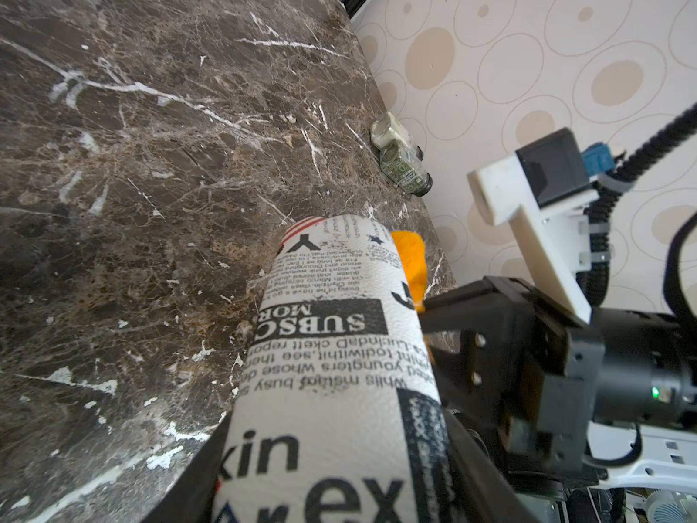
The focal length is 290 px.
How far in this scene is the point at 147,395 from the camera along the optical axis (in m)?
0.177

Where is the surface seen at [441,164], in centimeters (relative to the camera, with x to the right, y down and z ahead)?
(19.8, -19.4, 64.0)

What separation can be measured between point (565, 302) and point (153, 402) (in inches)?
9.46

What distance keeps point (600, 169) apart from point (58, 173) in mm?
309

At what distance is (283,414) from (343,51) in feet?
2.038

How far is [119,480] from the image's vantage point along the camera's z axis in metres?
0.156

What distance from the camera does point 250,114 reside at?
31.6 cm

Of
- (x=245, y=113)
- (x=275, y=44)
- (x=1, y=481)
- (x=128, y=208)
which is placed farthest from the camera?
(x=275, y=44)

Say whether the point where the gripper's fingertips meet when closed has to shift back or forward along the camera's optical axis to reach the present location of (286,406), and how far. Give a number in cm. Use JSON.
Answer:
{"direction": "back", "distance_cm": 2.4}

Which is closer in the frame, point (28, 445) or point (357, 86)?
point (28, 445)

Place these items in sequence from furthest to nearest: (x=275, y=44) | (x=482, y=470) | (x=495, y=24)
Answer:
(x=495, y=24) > (x=275, y=44) > (x=482, y=470)

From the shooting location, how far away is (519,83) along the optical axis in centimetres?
53.6

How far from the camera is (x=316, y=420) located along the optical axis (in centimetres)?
6.8

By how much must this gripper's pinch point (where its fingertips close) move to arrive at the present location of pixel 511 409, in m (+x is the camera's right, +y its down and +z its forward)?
(0.086, 0.020, 0.057)

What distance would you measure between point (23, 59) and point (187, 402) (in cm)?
23.4

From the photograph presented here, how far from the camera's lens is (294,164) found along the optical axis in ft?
1.128

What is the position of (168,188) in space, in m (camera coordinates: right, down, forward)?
(-0.143, -0.054, 0.225)

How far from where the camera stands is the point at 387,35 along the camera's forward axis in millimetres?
656

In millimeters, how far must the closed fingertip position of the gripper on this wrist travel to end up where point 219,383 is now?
150

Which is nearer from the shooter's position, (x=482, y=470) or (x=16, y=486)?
(x=482, y=470)

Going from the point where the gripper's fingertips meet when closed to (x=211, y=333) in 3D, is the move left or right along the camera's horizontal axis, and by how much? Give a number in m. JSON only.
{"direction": "left", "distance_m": 0.100}

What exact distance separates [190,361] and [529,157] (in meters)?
0.237

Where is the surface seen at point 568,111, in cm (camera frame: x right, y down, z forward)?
(36.6, -23.4, 50.5)

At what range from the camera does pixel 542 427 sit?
137mm

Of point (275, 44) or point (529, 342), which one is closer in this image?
point (529, 342)

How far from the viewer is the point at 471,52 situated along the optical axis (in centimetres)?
57.0

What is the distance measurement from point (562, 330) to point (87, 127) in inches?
12.08
